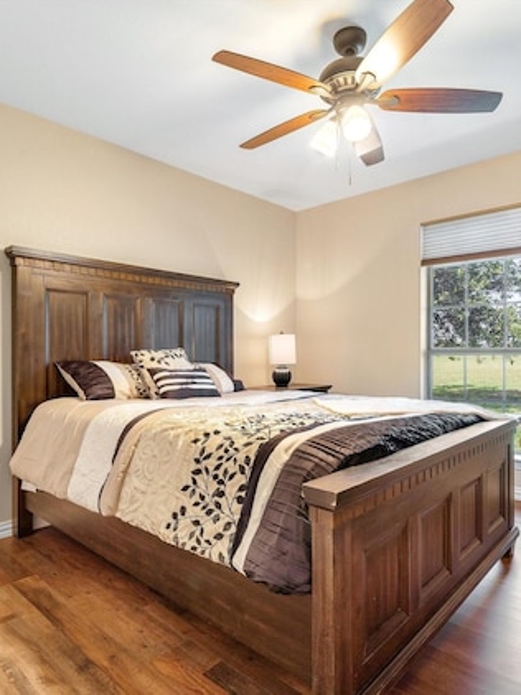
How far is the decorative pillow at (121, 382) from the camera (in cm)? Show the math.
Edges: (93, 361), (149, 396)
Actual size ~ 41.5 cm
Apparent size = sqrt((149 - 93)**2 + (396 - 361)**2) = 66 px
Focal length ~ 460 px
Distance from the camera = focal length * actual size / apparent size = 460 * 41.5 / 66 = 289.2 cm
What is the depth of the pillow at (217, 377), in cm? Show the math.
Edges: (206, 362), (231, 392)
Actual size ~ 29.6 cm
Apparent size = sqrt((231 - 206)**2 + (392 - 362)**2) = 39 px
Distance from the camera = focal length * actual size / apparent size = 460 * 29.6 / 39 = 349.1 cm
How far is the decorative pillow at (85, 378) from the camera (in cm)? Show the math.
Edges: (55, 364), (115, 397)
Actual size ~ 41.2 cm
Apparent size = sqrt((115 - 55)**2 + (397 - 364)**2) = 68 px
Distance from the camera = focal length * actual size / apparent size = 460 * 41.2 / 68 = 278.7 cm
